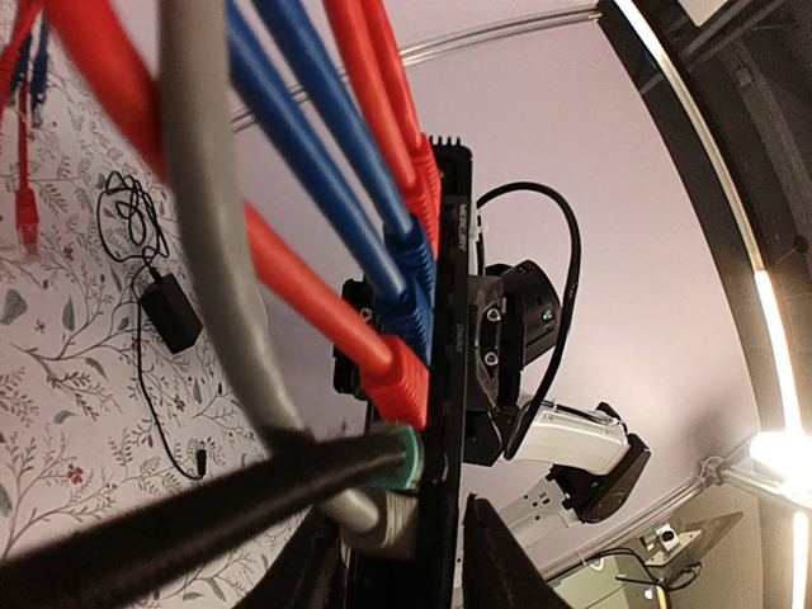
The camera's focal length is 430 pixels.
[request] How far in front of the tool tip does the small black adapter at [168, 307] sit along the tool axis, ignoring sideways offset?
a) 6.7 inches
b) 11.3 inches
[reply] b
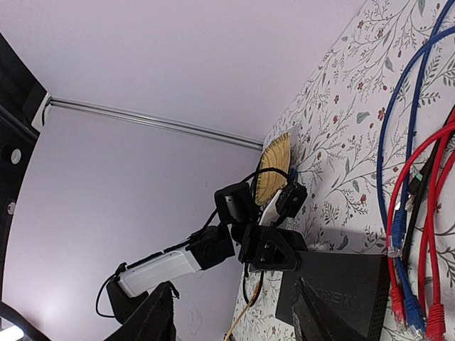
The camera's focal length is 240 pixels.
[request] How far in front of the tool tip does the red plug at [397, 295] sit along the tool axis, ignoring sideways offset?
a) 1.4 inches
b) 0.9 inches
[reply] a
